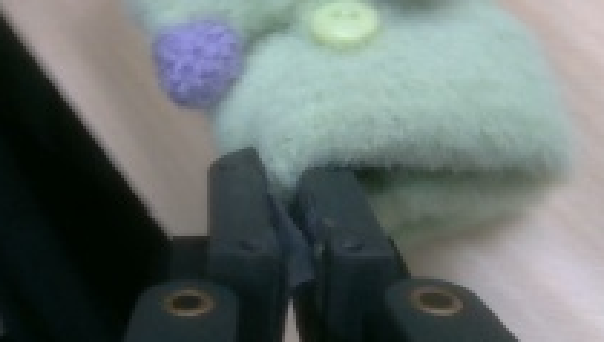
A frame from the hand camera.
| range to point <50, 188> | 0.236 meters |
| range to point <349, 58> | 0.095 meters |
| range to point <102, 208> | 0.232 meters |
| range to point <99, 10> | 0.177 meters |
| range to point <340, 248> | 0.076 meters |
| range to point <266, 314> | 0.077 meters |
